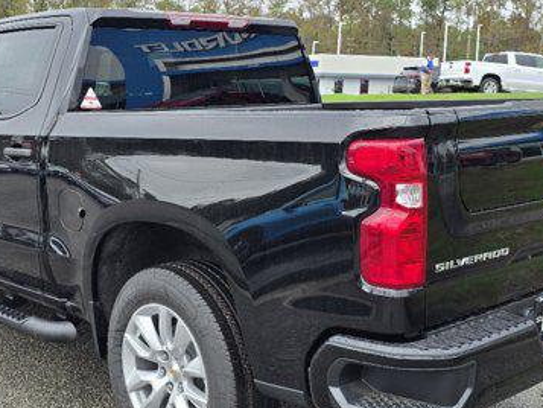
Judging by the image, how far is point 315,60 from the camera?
56056 millimetres

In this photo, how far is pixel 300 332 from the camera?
2.47 meters

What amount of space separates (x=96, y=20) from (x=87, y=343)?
201 centimetres

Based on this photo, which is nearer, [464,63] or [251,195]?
[251,195]

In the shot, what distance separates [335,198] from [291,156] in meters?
0.22

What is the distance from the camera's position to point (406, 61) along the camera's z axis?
203 ft

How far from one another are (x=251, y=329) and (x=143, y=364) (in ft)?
2.20

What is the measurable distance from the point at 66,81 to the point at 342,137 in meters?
1.68

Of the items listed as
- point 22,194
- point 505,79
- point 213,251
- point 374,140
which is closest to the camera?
point 374,140

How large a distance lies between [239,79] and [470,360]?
226cm

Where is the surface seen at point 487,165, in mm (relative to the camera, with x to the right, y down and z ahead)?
(692, -126, 2453)

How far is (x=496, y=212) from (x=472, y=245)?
158 millimetres

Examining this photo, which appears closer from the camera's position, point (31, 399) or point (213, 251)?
point (213, 251)

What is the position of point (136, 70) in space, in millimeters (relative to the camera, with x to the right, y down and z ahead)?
(-675, -664, 3672)

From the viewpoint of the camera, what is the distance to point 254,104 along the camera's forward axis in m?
4.18

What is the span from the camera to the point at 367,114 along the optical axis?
226 centimetres

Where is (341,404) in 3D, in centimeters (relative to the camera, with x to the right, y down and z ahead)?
(21, 62, 237)

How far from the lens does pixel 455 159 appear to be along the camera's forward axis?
235 cm

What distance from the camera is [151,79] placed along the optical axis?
3.72m

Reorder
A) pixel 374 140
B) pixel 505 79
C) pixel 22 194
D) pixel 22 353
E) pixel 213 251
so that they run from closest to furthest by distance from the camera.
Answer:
pixel 374 140 → pixel 213 251 → pixel 22 194 → pixel 22 353 → pixel 505 79

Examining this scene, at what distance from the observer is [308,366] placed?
249cm

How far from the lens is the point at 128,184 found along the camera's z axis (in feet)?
9.85

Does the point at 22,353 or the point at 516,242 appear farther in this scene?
the point at 22,353
